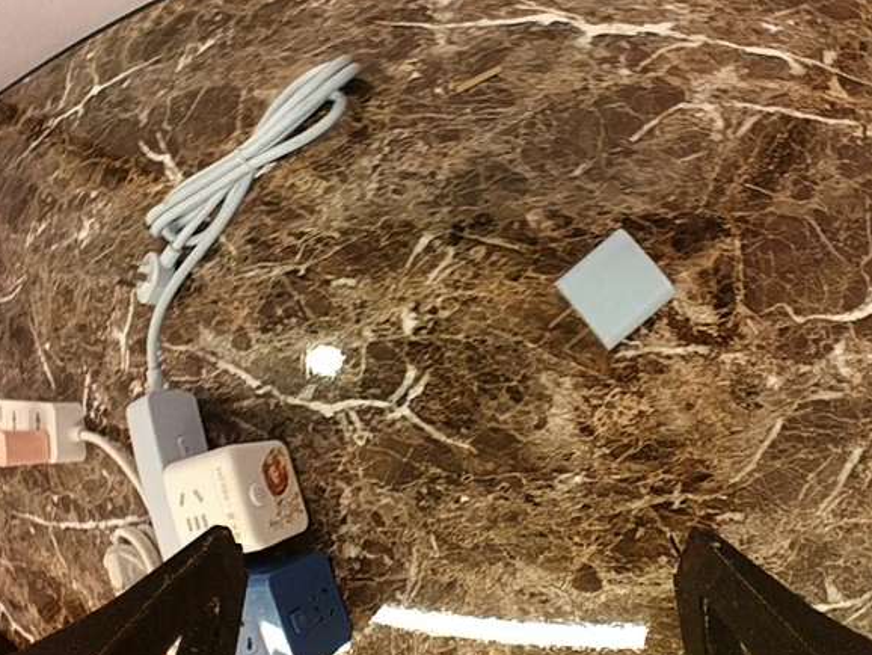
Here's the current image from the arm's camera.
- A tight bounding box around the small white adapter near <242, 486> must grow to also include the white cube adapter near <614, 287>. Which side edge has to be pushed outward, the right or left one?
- right
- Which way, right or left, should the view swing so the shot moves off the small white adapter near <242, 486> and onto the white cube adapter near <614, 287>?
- right
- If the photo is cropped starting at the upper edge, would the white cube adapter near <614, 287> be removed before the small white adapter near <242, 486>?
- yes
